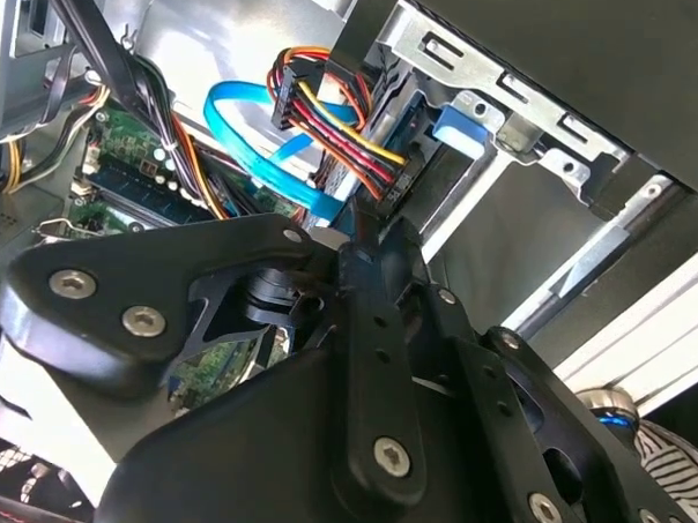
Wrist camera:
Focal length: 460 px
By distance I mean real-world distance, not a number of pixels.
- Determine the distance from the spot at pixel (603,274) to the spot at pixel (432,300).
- ~7 centimeters.
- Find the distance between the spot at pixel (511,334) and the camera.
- ~13 centimeters.
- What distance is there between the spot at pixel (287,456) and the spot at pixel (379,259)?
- ~7 centimeters.
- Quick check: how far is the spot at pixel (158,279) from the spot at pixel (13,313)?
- ~2 centimeters.
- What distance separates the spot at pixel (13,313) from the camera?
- ~7 centimeters.
